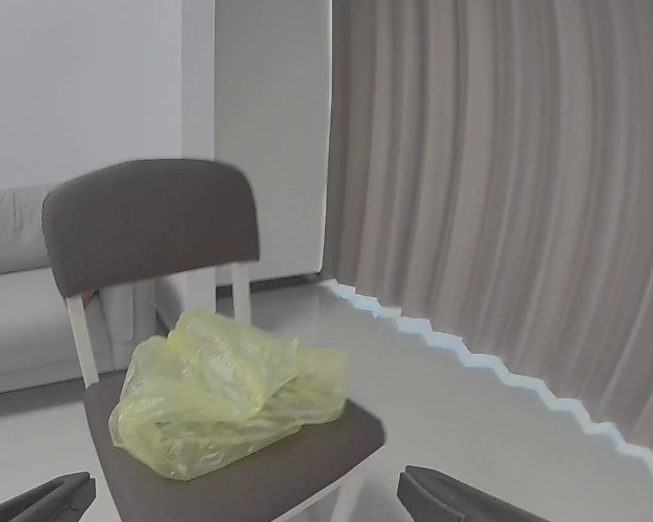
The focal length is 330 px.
Given the spot at <471, 421> and the spot at <383, 324>, the farther one from the lens is the spot at <383, 324>.
The distance between the lens and the spot at <284, 302> is 6.5 feet.
From the lens, the spot at <383, 95> is about 6.2 feet away.
Along the camera's viewing axis, the spot at <296, 109> is 6.7 feet out.
The spot at <283, 240> sits 7.1 feet from the camera.
Looking through the camera, the spot at <389, 335> is about 5.6 feet away.
